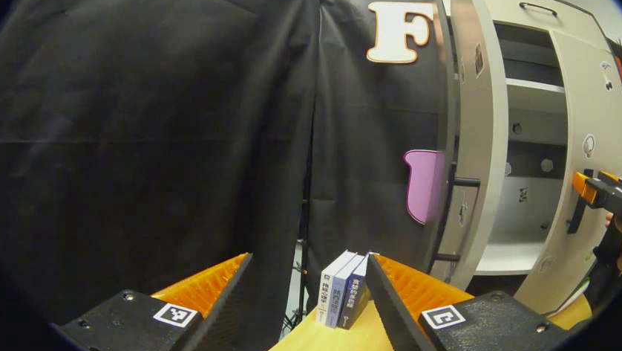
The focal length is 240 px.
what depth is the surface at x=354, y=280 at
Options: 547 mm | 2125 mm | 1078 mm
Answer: 547 mm
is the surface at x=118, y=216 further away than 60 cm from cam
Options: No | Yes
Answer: No
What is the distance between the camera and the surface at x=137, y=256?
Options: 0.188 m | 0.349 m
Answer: 0.349 m
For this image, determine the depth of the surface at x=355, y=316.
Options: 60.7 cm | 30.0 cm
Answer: 60.7 cm
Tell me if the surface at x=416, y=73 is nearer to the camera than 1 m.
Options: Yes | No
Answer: Yes
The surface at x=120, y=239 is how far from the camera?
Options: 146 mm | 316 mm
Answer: 316 mm
